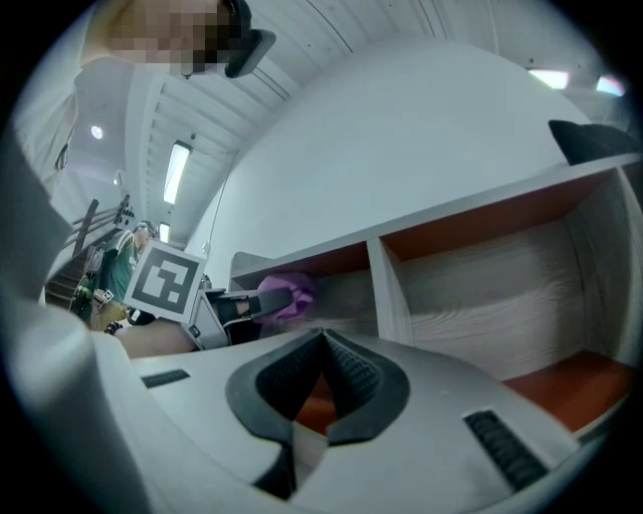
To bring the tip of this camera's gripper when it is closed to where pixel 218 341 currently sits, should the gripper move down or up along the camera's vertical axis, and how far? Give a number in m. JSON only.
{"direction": "down", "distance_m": 0.033}

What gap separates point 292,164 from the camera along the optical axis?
52.6 cm

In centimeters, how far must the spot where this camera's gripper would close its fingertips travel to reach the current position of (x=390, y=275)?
8.1

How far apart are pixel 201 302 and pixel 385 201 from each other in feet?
1.045

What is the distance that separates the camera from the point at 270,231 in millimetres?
500

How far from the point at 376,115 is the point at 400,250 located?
1.405 ft

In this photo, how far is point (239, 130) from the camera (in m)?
1.237

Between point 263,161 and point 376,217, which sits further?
point 263,161

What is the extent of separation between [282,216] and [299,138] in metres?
0.390

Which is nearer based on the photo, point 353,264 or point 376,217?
point 353,264

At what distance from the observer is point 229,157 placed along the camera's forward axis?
1.532 meters

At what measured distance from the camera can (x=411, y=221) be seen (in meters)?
0.111

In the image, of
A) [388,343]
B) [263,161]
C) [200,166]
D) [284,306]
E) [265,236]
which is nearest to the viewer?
[388,343]

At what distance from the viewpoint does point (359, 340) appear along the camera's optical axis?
0.085 metres

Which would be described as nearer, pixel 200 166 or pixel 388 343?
pixel 388 343

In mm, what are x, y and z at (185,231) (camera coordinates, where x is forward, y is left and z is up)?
(2626, 2991, 471)

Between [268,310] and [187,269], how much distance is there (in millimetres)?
103

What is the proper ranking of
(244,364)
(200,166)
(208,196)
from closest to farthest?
(244,364) → (200,166) → (208,196)

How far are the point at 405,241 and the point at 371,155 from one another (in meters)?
0.286

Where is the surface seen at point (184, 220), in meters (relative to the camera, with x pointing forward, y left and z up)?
(2.430, 2.824, 0.669)

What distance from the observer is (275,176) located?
1.931ft

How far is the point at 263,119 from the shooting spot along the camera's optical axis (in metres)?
1.183

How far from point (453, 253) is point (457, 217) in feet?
0.426

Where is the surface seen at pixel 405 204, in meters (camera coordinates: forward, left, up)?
(0.247, -0.152, 0.089)

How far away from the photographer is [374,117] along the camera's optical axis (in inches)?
13.14

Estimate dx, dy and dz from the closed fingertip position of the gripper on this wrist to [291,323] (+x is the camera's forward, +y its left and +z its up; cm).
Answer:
(23.6, 6.6, -11.9)

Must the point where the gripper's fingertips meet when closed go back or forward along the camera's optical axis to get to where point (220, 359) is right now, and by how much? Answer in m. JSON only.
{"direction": "back", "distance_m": 0.049}
